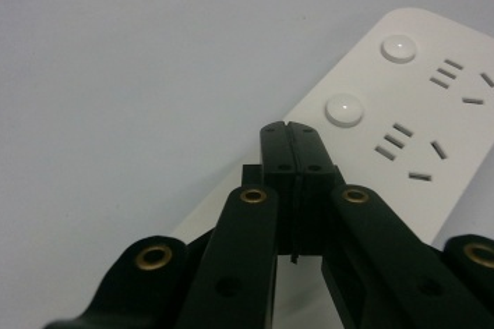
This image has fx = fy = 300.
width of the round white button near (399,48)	1.5cm
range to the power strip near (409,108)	12.1cm
